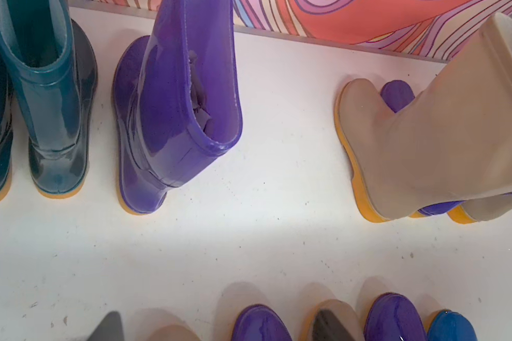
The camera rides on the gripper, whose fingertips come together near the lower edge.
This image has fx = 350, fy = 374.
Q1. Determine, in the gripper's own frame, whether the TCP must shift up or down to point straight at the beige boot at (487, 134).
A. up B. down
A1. B

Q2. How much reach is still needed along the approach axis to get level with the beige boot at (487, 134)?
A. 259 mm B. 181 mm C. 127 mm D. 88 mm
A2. A

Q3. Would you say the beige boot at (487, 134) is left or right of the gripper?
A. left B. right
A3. B

